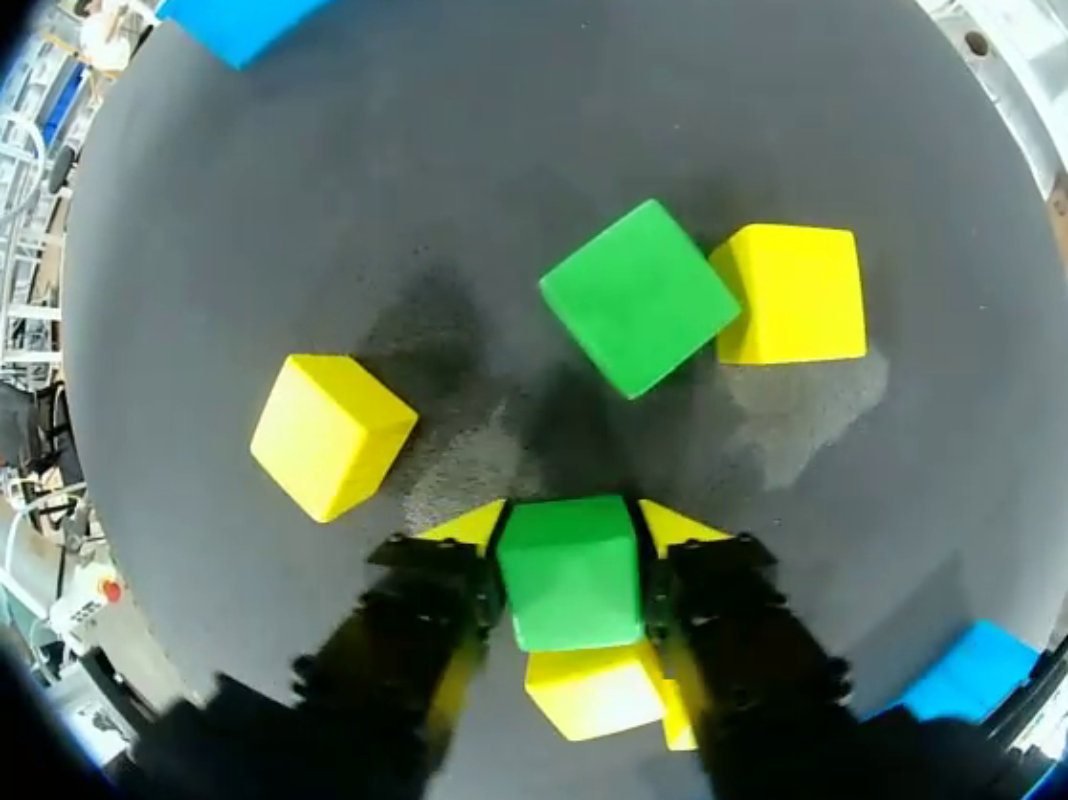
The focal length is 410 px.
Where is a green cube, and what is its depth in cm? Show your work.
Position in the image: (640, 297)
Opposite edges: (593, 239), (687, 357)
Size in the image = sqrt((687 - 593)^2 + (357 - 239)^2) = 151 px
Physical size: about 2.8 cm
Distance from the camera = focal length * physical size / size in the image = 410 * 2.8 / 151 = 7.6 cm
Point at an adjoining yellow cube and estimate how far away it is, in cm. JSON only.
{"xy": [601, 689], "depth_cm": 7.2}
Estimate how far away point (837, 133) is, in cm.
10.1
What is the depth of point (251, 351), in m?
0.105
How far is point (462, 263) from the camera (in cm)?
10.3
